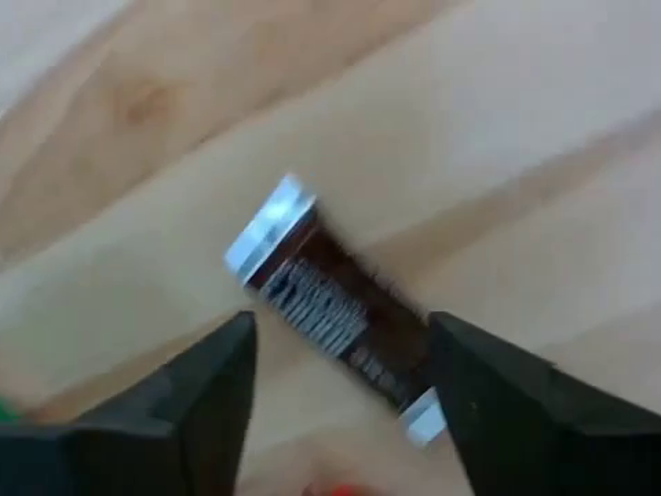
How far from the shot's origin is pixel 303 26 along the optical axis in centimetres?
11.2

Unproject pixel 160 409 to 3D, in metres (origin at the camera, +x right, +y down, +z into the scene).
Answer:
(-0.024, 0.022, 0.060)

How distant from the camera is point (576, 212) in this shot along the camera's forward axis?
4.63 inches

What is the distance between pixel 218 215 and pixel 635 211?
10.9 cm

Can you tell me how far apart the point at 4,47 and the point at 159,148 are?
0.052m

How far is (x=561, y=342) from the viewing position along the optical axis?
12.7cm

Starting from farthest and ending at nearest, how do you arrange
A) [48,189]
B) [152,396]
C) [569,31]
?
[48,189]
[569,31]
[152,396]

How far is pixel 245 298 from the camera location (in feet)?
0.435

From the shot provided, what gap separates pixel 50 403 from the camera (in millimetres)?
150

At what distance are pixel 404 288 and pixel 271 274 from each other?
0.038 metres

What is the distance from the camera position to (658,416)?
0.063 m

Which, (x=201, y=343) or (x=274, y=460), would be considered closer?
(x=201, y=343)

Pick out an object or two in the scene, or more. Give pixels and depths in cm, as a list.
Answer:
- dark candy [338,310]: 12.9 cm

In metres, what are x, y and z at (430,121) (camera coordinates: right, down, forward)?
(0.025, -0.032, 0.115)

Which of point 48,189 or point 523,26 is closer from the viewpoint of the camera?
point 523,26

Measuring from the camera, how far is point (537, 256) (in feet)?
0.398

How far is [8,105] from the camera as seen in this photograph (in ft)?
0.407

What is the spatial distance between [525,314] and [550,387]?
6.0 centimetres
